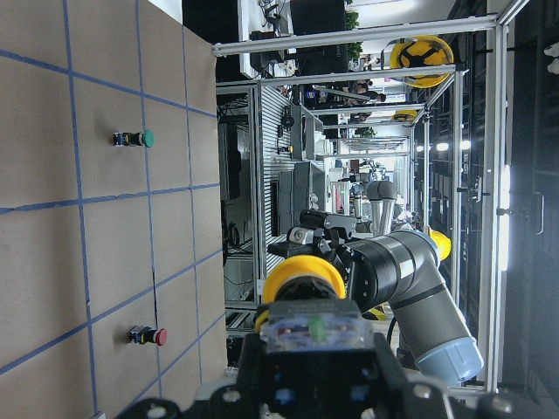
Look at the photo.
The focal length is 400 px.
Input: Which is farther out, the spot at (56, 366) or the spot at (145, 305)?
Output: The spot at (145, 305).
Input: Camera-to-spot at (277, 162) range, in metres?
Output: 2.384 metres.
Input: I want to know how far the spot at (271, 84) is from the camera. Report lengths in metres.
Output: 2.065 metres.
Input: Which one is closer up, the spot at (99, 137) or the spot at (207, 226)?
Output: The spot at (99, 137).
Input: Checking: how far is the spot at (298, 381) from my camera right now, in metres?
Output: 0.124 metres.
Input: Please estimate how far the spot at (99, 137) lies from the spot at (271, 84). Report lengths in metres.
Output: 1.371 metres.
